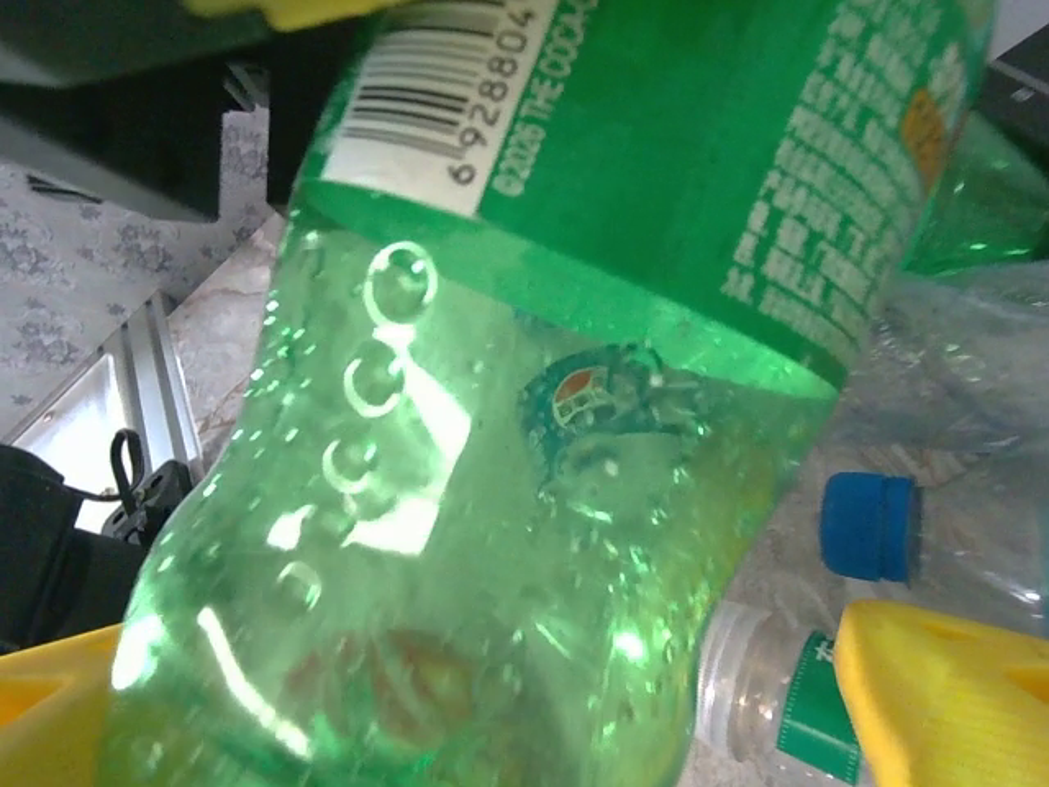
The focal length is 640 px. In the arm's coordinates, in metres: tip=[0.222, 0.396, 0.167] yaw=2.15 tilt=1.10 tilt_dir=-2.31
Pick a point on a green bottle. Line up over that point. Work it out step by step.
Green bottle: pixel (989, 212)
Where the gripper would land: (708, 717)
Error right in the image ≈ 0.112 m
Error up in the image ≈ 0.129 m
Image right, in the arm's axes = (cos(yaw), sin(yaw)) = (cos(2.15), sin(2.15)) = (-0.547, 0.837)
Image up, in the arm's axes = (-sin(yaw), cos(yaw)) = (-0.837, -0.547)
Move = error right × image right + error up × image up = 0.112 × (-0.547, 0.837) + 0.129 × (-0.837, -0.547) = (-0.169, 0.023) m
Target = tip + move = (0.222, 0.396) + (-0.169, 0.023) = (0.053, 0.419) m
Distance to move = √((-0.169)² + 0.023²) = 0.171 m
Lined up before the move (within 0.02 m)? 0.171 ≥ 0.02, so no
